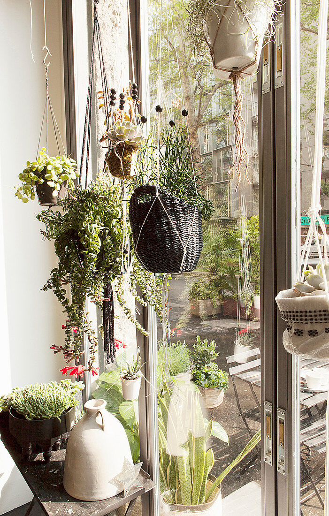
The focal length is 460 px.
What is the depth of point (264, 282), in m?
1.239
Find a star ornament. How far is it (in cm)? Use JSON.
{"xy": [128, 476], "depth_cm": 153.8}
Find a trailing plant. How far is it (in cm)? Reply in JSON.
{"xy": [92, 262], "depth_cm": 131.1}
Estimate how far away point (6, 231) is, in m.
2.049
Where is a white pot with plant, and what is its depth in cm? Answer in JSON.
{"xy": [131, 380], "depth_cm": 168.9}
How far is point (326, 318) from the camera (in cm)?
90.6
